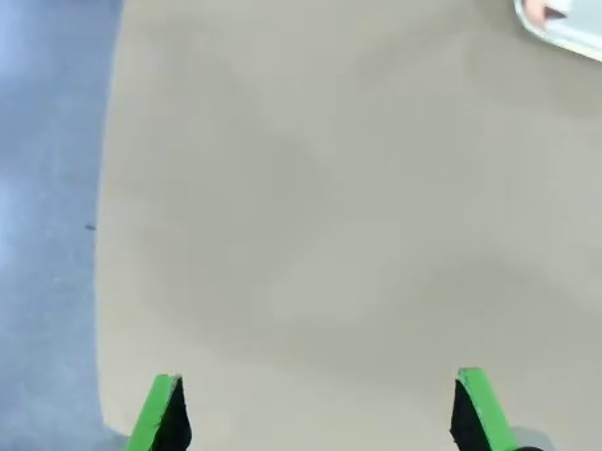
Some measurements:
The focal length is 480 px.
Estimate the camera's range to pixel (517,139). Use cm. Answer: 36.8 centimeters
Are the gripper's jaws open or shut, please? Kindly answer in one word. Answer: Open
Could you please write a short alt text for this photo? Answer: A gripper with green-tipped fingers hovers over a mostly empty beige tabletop above a blue-grey floor.
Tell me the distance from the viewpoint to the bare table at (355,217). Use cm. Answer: 41.6 centimeters
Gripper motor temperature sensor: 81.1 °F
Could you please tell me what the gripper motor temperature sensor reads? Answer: The gripper motor temperature sensor reads 81.1 °F.
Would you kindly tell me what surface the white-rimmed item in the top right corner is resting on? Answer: On the beige tabletop
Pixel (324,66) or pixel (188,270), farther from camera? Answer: pixel (188,270)
